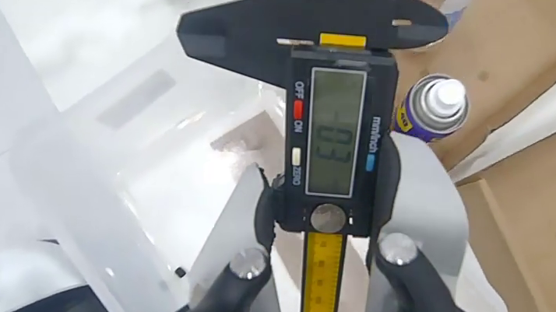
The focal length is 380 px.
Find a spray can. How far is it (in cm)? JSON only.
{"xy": [431, 111], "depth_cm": 24.9}
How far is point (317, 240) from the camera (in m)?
0.13
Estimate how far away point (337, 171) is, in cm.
11.7
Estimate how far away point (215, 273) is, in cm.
8.8
